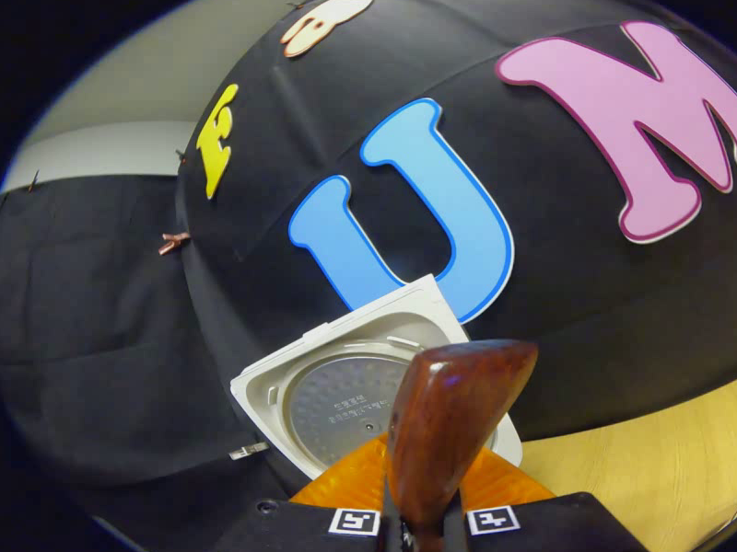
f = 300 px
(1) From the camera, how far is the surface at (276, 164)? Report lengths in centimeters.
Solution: 50.1 centimeters
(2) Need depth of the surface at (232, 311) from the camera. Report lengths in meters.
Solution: 0.698 meters
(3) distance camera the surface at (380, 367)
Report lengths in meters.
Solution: 0.204 meters
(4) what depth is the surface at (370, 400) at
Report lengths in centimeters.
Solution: 20.8 centimeters
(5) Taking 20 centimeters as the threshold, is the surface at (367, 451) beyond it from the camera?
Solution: No
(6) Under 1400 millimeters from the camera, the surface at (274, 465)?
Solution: Yes
